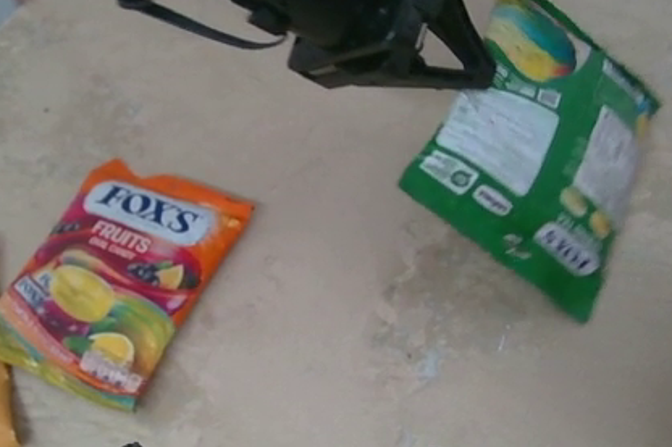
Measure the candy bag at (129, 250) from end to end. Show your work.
True size ≈ 16.3 cm
Opposite edges: (49, 381), (175, 178)
Apparent size = √((175 − 49)² + (381 − 178)²) = 239 px
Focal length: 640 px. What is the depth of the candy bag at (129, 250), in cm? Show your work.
Distance from the camera = focal length × true size / apparent size = 640 × 16.3 / 239 = 43.6 cm
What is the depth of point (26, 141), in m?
0.534
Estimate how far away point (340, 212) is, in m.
0.431
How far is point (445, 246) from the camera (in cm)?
40.1
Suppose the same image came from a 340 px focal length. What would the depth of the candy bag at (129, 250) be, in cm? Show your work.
Distance from the camera = focal length × true size / apparent size = 340 × 16.3 / 239 = 23.2 cm
